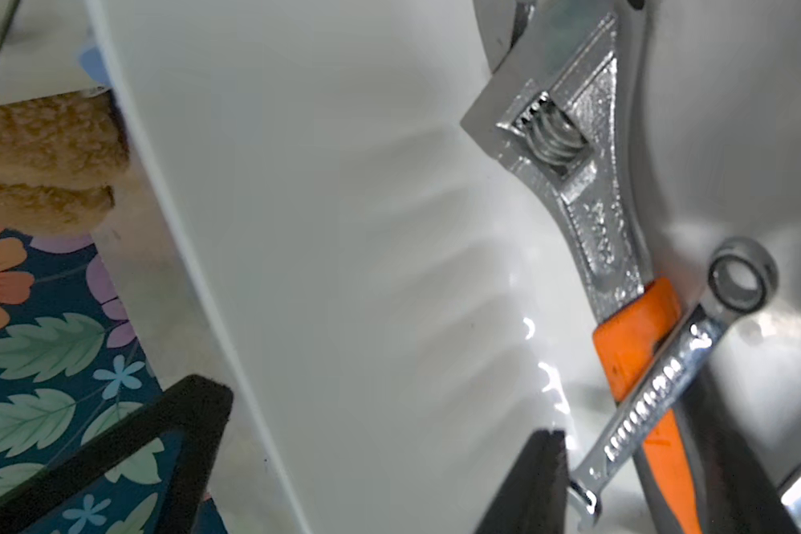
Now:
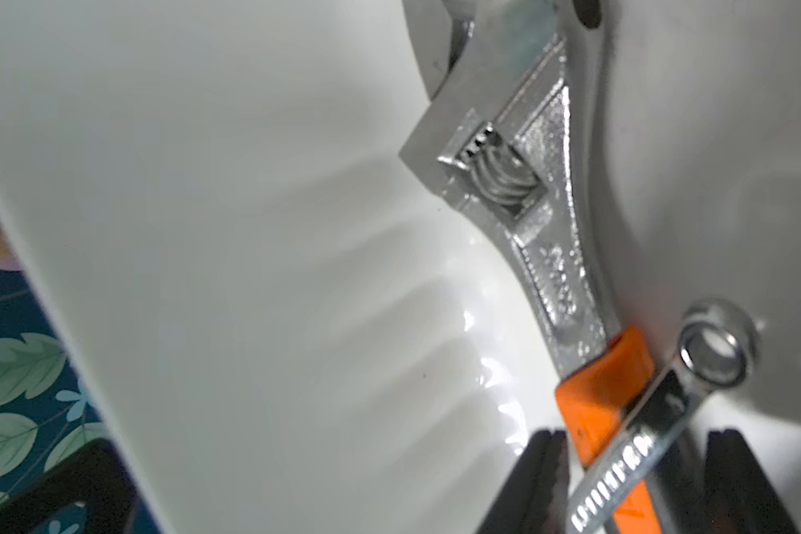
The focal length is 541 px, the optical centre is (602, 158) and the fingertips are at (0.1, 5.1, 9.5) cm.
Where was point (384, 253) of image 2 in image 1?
[436, 216]
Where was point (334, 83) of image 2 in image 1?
[403, 61]
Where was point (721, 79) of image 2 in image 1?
[746, 53]
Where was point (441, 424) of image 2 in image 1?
[484, 371]
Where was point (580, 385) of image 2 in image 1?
[615, 327]
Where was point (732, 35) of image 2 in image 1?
[756, 16]
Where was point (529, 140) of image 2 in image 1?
[580, 106]
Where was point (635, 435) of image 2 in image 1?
[664, 367]
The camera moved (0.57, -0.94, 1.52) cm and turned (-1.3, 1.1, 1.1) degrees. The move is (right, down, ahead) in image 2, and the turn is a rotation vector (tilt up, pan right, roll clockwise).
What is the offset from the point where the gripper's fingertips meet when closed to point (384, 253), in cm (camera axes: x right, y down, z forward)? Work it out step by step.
In image 1: (436, 216)
Lens distortion: small
With the camera's turn undone = (436, 216) rotated by (1.3, -1.1, -1.1) degrees = (426, 207)
Parallax in y = 207 - 253 = -46 px
Pixels from centre = 207 - 158 = 49 px
Depth = (focal length × move down - pixels from centre × move ahead) / parallax = (541 × (-0.94) - 49 × 1.52) / (-46) = (-508.54 - 74.48) / (-46) = -583.02 / (-46) = 12.7 cm
Right of the camera ≈ -5.2 cm
Down from the camera ≈ 2.1 cm
Offset = (right, down, depth) - fingertips = (-5.2, 2.1, 12.7) - (0.1, 5.1, 9.5) = (-5.3, -3.0, 3.2) cm
Would the fingertips close on that exact spot? no
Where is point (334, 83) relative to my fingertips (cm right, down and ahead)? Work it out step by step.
In image 1: (403, 61)
Lens distortion: small
With the camera's turn undone = (403, 61) rotated by (1.3, -1.1, -1.1) degrees = (388, 52)
Parallax in x = 388 - 334 = 54 px
Pixels from centre = 388 - 602 = -214 px
Depth = (focal length × move right - pixels from centre × move ahead) / parallax = (541 × 0.57 - (-214) × 1.52) / 54 = (308.37 - (-325.28)) / 54 = 633.65 / 54 = 11.7 cm
Right of the camera = (x - centre x) × depth / focal length = (334 - 602) × 11.7 / 541 = -5.8 cm
Down from the camera = (y - centre y) × depth / focal length = (83 - 158) × 11.7 / 541 = -1.6 cm
Offset = (right, down, depth) - fingertips = (-5.8, -1.6, 11.7) - (0.1, 5.1, 9.5) = (-5.9, -6.7, 2.2) cm
Would the fingertips close on that exact spot? no
